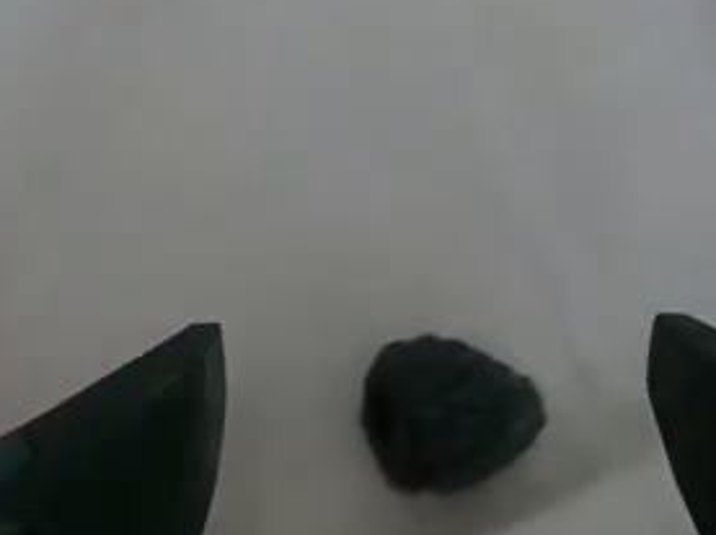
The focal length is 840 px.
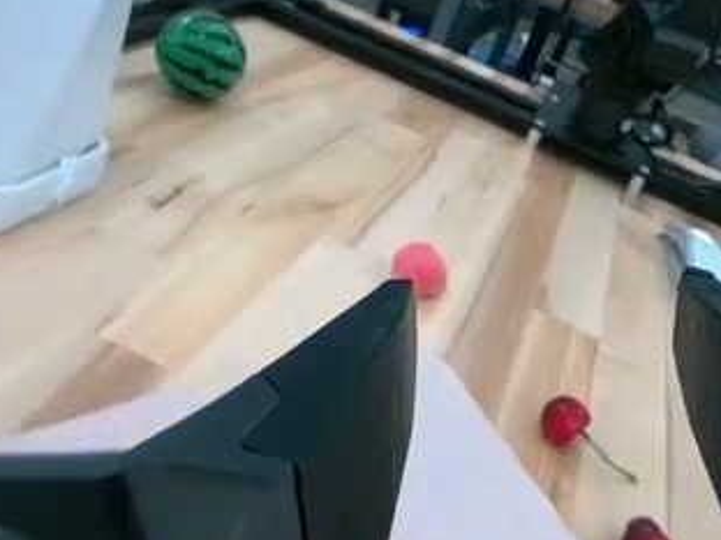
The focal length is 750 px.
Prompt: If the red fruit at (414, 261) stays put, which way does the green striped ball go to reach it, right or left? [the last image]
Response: right

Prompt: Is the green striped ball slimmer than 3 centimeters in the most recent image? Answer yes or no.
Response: No.

